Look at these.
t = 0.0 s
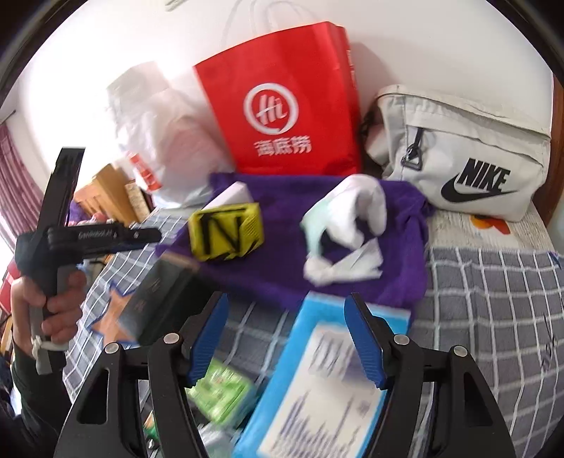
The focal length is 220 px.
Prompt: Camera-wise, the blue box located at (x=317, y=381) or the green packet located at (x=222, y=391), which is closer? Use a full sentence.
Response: Between the blue box located at (x=317, y=381) and the green packet located at (x=222, y=391), the one closer to the camera is the blue box.

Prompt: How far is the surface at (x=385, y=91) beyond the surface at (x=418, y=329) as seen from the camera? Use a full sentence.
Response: The extra depth of the surface at (x=385, y=91) over the surface at (x=418, y=329) is 5.2 cm.

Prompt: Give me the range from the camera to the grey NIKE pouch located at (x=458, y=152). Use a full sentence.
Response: The grey NIKE pouch located at (x=458, y=152) appears at a camera distance of 20.7 cm.

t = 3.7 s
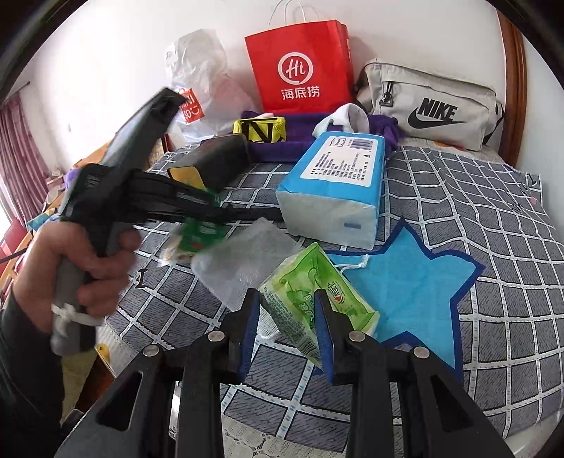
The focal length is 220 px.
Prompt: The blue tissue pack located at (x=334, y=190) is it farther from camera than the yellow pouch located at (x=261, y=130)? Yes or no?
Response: No

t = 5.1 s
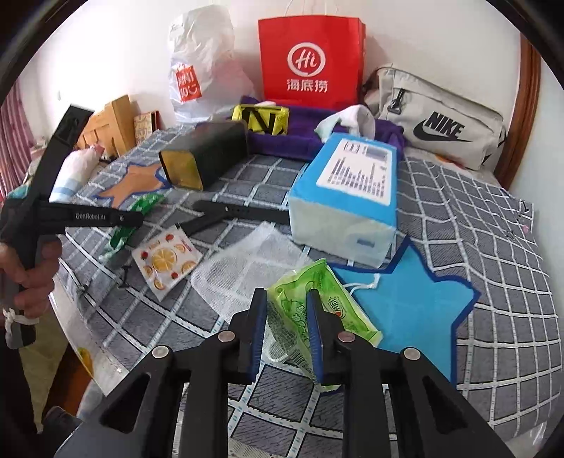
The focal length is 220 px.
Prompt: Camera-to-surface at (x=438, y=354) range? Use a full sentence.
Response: The depth of the surface at (x=438, y=354) is 12.2 cm.

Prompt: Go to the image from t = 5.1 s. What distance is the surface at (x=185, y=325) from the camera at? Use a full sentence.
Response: The depth of the surface at (x=185, y=325) is 15.4 cm.

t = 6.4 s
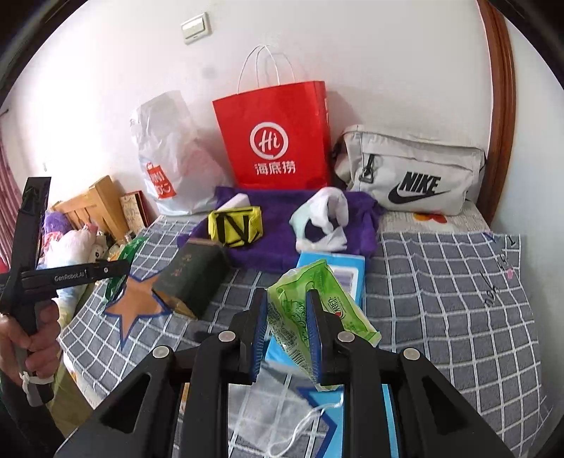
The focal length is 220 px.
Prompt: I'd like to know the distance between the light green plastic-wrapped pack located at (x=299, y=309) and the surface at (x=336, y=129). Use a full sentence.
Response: As the crow flies, the light green plastic-wrapped pack located at (x=299, y=309) to the surface at (x=336, y=129) is 50.6 cm.

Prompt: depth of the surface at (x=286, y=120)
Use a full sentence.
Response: The range from the camera to the surface at (x=286, y=120) is 39.4 cm.

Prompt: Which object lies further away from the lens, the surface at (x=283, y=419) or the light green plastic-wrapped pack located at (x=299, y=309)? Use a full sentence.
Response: Of the surface at (x=283, y=419) and the light green plastic-wrapped pack located at (x=299, y=309), the one sitting further away is the surface at (x=283, y=419).

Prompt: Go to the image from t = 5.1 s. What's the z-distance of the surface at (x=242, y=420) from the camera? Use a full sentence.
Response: The surface at (x=242, y=420) appears at a camera distance of 10.4 cm.

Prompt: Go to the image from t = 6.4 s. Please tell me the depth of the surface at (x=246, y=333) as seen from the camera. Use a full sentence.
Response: The depth at the surface at (x=246, y=333) is 7.9 cm.

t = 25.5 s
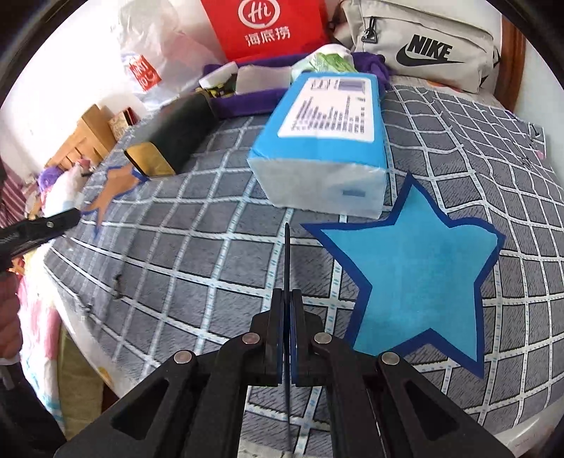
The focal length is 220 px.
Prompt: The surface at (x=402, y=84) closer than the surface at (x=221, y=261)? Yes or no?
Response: No

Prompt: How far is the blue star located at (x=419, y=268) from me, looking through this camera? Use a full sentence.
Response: The depth of the blue star located at (x=419, y=268) is 12.5 cm.

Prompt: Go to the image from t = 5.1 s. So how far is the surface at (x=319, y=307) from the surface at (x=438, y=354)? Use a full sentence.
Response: The distance from the surface at (x=319, y=307) to the surface at (x=438, y=354) is 12.1 cm.

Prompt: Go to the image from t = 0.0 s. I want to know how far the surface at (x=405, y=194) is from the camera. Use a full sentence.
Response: The distance between the lens and the surface at (x=405, y=194) is 26.7 cm.

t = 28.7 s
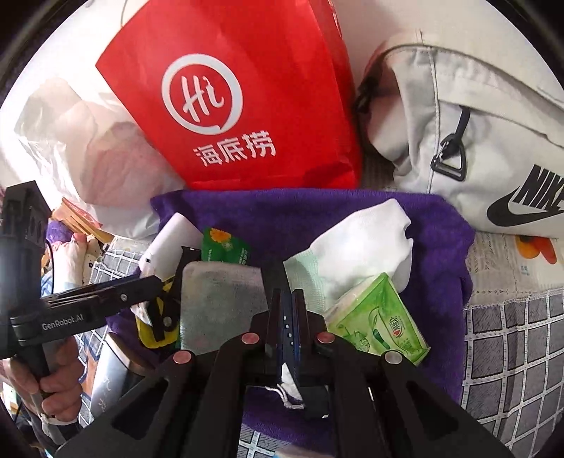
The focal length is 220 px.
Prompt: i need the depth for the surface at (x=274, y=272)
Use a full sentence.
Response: The camera's distance to the surface at (x=274, y=272) comes out to 16.4 cm.

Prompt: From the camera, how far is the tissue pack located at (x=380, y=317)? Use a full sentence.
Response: The tissue pack located at (x=380, y=317) appears at a camera distance of 11.8 cm.

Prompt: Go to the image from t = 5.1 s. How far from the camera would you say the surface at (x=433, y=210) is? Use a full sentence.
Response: The camera sees the surface at (x=433, y=210) at a depth of 23.9 cm.

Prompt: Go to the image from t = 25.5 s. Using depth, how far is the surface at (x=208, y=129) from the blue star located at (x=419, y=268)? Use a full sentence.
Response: distance from the surface at (x=208, y=129) to the blue star located at (x=419, y=268) is roughly 30.3 cm

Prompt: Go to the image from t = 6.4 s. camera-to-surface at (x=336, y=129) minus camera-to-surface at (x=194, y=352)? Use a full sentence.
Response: Along the optical axis, the surface at (x=336, y=129) lies beyond the surface at (x=194, y=352) by 41.9 cm.

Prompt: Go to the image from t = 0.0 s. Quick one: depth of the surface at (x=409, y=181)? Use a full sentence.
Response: Along the camera's viewing axis, the surface at (x=409, y=181) is 27.6 cm out.

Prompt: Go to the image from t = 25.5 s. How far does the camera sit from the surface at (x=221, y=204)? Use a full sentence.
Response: The range from the camera to the surface at (x=221, y=204) is 19.4 cm.

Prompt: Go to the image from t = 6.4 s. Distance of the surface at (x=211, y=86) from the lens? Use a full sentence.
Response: Looking through the camera, the surface at (x=211, y=86) is about 46.6 cm away.

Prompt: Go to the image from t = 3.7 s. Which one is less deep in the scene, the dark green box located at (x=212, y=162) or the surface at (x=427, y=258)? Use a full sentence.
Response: Between the dark green box located at (x=212, y=162) and the surface at (x=427, y=258), the one closer to the camera is the surface at (x=427, y=258).

